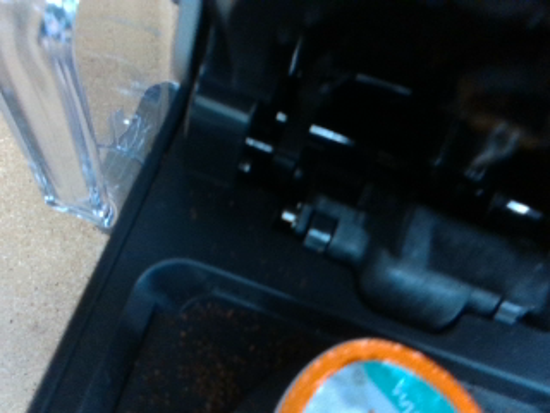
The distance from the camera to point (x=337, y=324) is 0.11 meters.
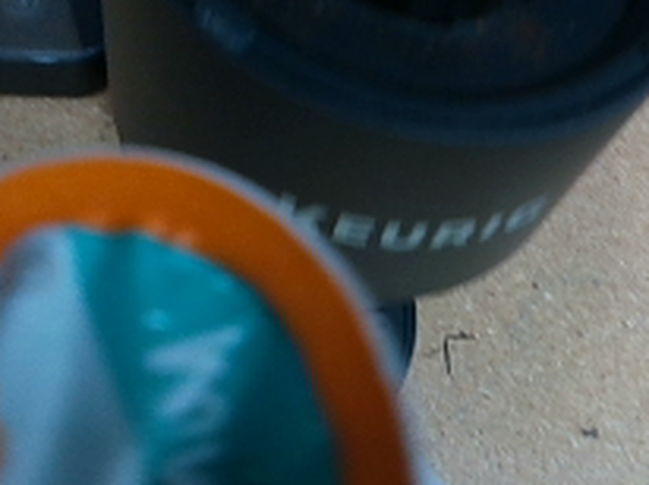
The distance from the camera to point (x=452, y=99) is 0.16 meters.
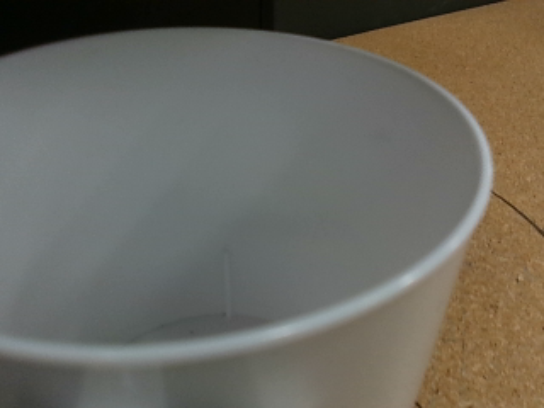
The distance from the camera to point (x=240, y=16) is 0.15 meters.
